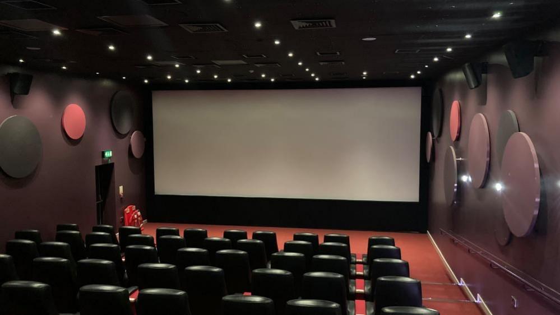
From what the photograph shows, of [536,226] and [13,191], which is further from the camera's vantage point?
[13,191]

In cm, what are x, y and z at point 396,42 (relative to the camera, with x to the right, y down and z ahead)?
(157, -155, 578)

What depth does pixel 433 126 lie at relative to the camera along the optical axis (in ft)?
32.4

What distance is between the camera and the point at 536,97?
14.5 feet

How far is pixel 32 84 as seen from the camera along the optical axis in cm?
794

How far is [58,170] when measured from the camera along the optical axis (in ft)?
28.0

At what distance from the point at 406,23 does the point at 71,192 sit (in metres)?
7.46

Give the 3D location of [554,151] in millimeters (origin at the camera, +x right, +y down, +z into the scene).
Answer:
(2569, -55, 3998)

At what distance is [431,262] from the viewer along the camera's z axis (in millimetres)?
8750

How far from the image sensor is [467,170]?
6.81m

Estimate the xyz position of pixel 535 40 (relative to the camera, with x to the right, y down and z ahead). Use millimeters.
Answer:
(2768, -1272, 4621)

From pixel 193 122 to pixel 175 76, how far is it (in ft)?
7.26

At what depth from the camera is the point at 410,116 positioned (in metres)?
10.8

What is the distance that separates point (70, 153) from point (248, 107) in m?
4.60

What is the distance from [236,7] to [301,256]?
3080 mm

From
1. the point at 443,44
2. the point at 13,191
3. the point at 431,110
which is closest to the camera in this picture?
the point at 443,44

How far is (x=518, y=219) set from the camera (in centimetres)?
456

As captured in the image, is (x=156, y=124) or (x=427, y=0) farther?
(x=156, y=124)

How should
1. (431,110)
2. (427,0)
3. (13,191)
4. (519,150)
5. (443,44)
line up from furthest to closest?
(431,110), (13,191), (443,44), (519,150), (427,0)

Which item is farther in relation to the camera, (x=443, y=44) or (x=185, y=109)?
(x=185, y=109)

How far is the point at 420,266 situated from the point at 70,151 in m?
7.51

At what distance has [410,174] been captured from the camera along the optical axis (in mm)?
10938

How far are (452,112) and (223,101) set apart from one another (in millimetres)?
6197
